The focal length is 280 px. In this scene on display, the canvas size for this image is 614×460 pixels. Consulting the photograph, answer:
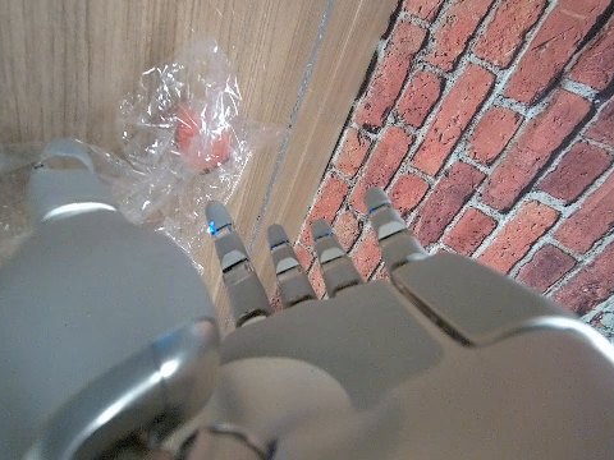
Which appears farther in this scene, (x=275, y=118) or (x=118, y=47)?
(x=275, y=118)

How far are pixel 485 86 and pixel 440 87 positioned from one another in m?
0.067

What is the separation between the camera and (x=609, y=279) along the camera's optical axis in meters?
0.560

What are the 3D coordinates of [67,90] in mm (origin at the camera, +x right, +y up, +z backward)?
(-127, 68, -137)

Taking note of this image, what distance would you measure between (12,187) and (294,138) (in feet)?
1.146

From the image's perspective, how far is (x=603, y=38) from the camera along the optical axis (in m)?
0.479

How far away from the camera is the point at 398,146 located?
0.607 metres

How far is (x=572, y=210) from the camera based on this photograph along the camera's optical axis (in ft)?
1.797

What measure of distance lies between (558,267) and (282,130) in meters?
0.551

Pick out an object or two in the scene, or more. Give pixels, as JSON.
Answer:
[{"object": "red ball", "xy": [192, 134]}]

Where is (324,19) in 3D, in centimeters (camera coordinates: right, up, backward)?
(1.8, 22.7, -34.6)

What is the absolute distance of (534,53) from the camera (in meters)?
0.507

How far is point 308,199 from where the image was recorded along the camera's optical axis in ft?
2.234

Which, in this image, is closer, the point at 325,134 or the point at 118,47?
the point at 118,47

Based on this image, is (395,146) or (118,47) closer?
(118,47)

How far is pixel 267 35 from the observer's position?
26.7 centimetres

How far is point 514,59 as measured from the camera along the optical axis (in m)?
0.516

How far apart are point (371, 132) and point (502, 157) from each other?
0.751ft
